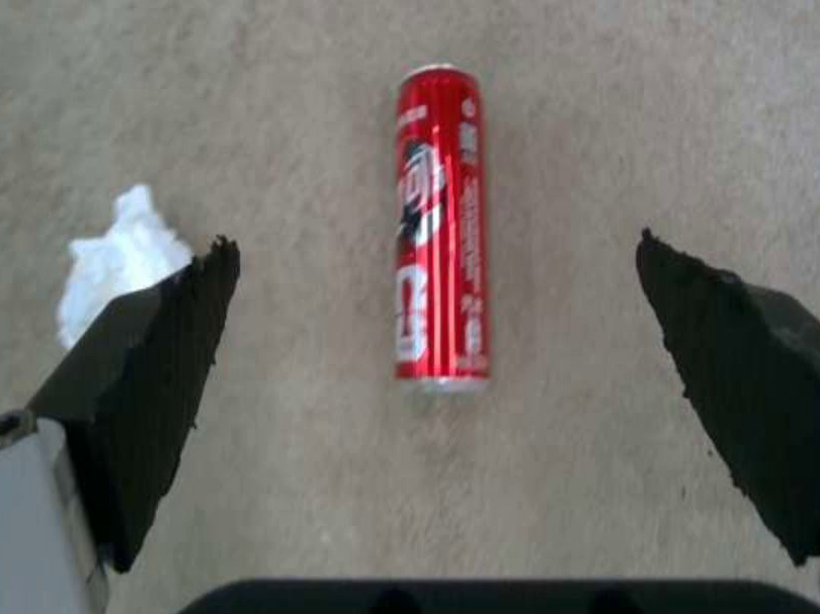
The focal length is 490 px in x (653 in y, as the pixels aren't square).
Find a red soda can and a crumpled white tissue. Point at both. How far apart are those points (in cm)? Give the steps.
Red soda can: at (438, 224), depth: about 28.6 cm
Crumpled white tissue: at (123, 253), depth: about 33.4 cm
Gap in the image plane: about 21.3 cm
Depth gap = 33.4 - 28.6 = 4.8 cm
Total distance = sqrt(gap in the image plane^2 + depth gap^2) = sqrt(21.3^2 + 4.8^2) = 21.8 cm
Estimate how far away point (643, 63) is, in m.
0.309
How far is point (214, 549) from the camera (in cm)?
31.7
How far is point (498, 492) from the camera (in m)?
0.300
